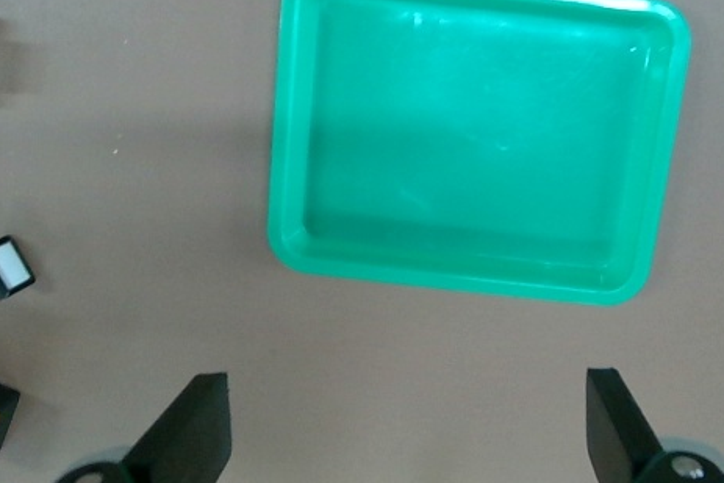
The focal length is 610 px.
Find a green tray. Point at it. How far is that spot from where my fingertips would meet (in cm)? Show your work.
Where the fingertips would meet: pixel (407, 380), depth ≈ 16.4 cm
Green tray: pixel (473, 127), depth ≈ 53.1 cm
Ahead = object depth - fingertip depth = 53.1 - 16.4 = 36.7 cm
Right of the fingertips ≈ 3.3 cm
Down from the fingertips ≈ -8.9 cm
Straight-line distance = √(ahead² + right² + down²) = √(36.7² + 3.3² + (-8.9)²) = 37.9 cm
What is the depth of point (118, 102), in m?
0.530
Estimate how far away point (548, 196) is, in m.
0.542
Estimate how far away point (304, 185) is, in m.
0.539
